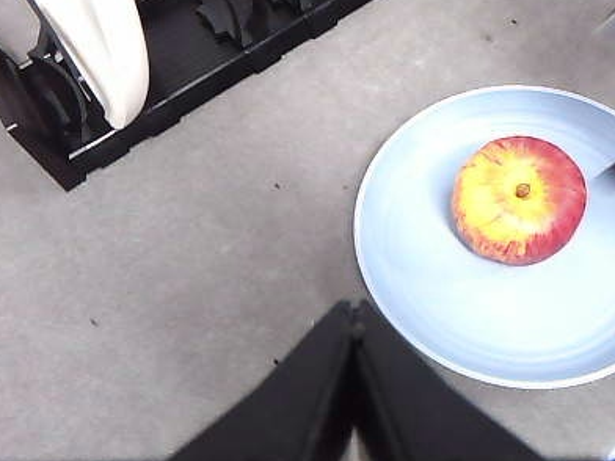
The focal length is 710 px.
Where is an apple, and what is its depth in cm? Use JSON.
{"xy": [520, 195], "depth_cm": 41.0}
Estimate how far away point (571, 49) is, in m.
0.511
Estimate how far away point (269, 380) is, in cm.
9.8
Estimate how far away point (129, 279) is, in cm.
46.9
